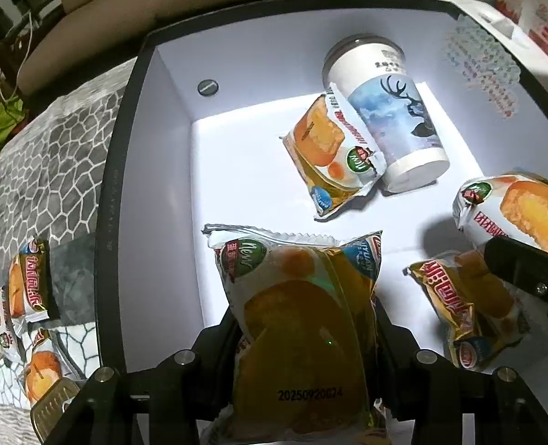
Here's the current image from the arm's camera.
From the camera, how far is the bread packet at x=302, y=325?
approximately 7.7 centimeters

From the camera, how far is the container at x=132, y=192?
approximately 14.2 centimeters

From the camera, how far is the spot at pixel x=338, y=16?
approximately 19.2 centimeters

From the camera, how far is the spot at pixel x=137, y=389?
approximately 6.7 centimeters

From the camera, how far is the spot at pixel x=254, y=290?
approximately 8.4 centimeters

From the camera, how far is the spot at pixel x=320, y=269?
approximately 8.6 centimeters

